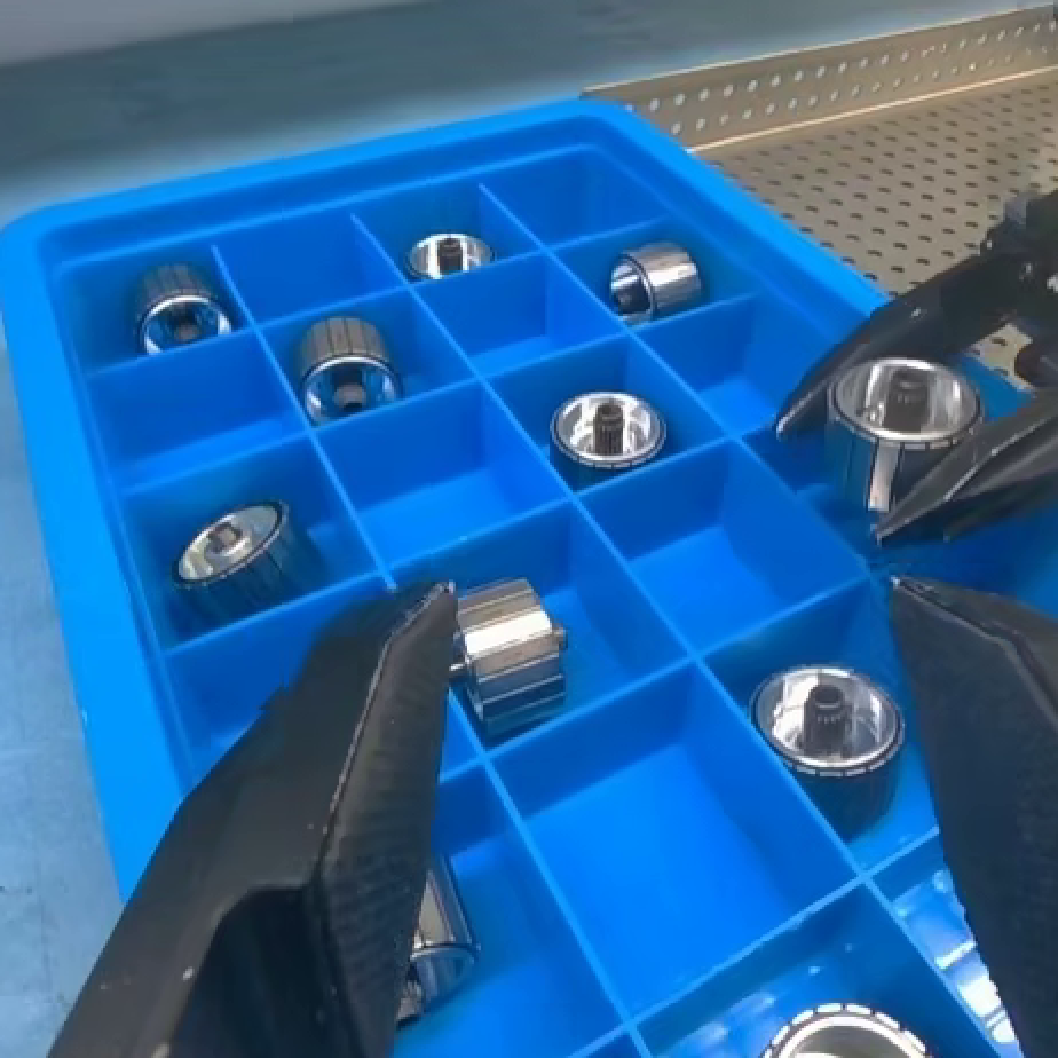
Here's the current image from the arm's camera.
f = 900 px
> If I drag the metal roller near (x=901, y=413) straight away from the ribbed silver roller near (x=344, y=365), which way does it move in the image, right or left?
right
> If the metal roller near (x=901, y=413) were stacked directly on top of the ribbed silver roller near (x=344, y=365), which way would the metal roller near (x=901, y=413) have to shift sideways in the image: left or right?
left
